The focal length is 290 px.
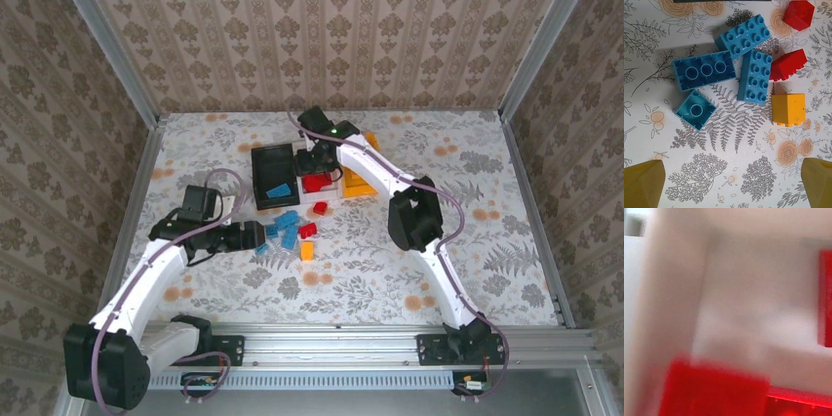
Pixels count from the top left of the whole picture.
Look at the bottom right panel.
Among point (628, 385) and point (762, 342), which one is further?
point (762, 342)

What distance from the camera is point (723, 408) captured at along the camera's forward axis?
0.322 ft

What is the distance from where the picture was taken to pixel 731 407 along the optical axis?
0.321 feet

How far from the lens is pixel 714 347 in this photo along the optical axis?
159 millimetres

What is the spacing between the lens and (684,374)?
10.0 cm

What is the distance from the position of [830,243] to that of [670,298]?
8.7 centimetres

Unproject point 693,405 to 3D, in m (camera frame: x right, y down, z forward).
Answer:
(-0.012, 0.032, 0.099)

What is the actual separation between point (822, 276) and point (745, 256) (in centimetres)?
4.0

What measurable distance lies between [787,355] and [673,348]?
0.062m

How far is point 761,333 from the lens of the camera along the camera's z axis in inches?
6.18

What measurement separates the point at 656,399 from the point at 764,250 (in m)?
0.092

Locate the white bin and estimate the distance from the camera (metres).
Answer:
[656, 296], 0.100 metres

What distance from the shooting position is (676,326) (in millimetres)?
126

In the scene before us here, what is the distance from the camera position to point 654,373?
11.1 cm

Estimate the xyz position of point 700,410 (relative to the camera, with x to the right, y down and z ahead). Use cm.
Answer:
(-0.9, 3.4, 9.8)

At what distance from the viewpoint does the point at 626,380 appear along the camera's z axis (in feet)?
0.291

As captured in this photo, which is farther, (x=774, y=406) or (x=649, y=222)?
(x=774, y=406)

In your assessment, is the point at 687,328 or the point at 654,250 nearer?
the point at 654,250
